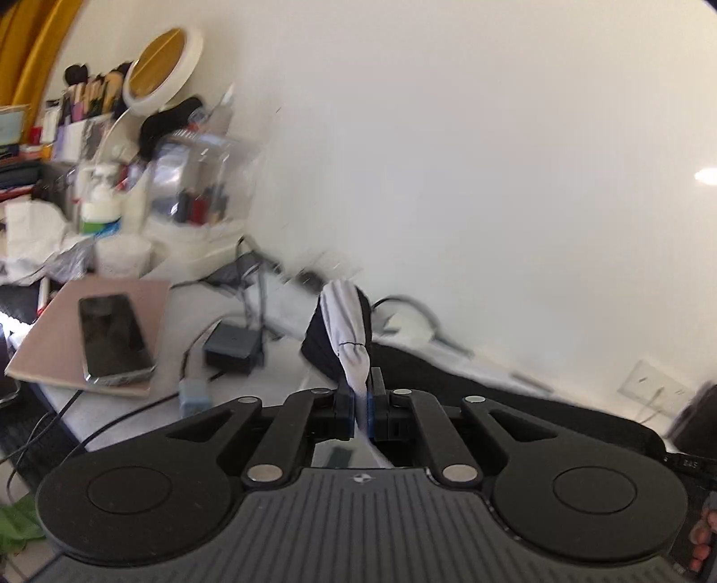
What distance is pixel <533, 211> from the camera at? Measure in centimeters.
around 52.9cm

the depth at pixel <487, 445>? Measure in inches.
around 2.9in

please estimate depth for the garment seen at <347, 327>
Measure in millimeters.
around 136mm

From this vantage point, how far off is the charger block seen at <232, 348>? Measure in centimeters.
around 33.8cm

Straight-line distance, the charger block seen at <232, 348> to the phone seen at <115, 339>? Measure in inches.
around 5.4in

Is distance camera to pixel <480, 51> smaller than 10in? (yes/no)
no

